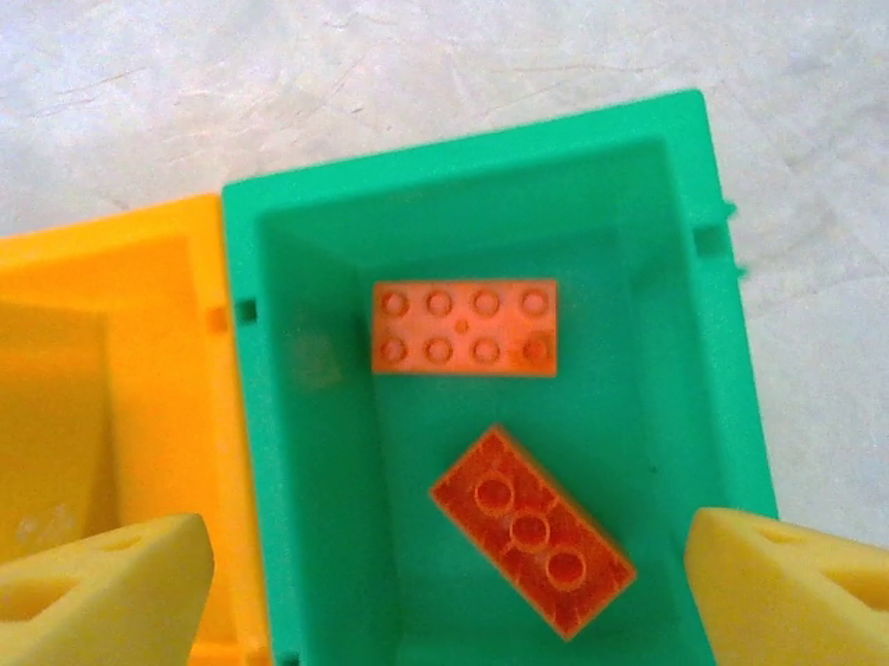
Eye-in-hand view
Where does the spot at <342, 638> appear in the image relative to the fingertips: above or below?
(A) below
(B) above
(A)
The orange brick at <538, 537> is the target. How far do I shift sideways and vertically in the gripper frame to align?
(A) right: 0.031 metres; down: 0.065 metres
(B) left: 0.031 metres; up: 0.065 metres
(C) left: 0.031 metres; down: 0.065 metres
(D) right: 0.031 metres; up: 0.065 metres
(A)
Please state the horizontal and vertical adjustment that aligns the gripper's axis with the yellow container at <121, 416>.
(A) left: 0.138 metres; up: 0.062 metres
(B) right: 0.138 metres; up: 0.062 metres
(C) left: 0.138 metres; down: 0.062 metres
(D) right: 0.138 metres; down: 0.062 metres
(C)
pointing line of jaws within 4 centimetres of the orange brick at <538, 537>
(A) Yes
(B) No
(B)
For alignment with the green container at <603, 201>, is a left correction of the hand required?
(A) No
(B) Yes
(A)
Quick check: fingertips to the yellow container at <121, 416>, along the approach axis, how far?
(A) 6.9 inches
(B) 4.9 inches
(B)
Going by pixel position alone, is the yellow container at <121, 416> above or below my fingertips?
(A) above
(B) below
(A)
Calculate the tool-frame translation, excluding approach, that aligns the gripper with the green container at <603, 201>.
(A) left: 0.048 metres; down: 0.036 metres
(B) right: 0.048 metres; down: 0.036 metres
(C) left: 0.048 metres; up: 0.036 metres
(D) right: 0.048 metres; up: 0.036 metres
(D)
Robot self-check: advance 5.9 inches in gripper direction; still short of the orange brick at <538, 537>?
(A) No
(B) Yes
(A)
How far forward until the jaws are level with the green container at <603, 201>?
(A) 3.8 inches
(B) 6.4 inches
(A)
